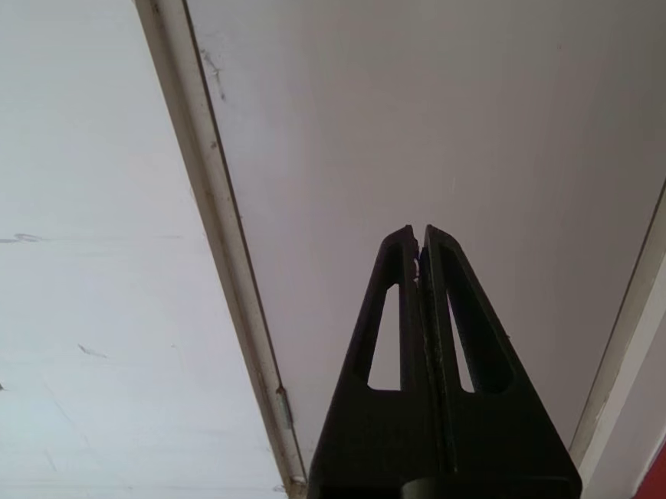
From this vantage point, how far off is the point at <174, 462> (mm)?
930 millimetres.

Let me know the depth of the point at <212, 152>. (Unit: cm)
57.9 centimetres.

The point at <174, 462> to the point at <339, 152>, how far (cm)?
69.1 centimetres.

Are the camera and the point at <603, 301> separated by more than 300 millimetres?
Yes.

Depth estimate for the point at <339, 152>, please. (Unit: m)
0.561 metres.

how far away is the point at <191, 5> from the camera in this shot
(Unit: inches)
19.2 inches.

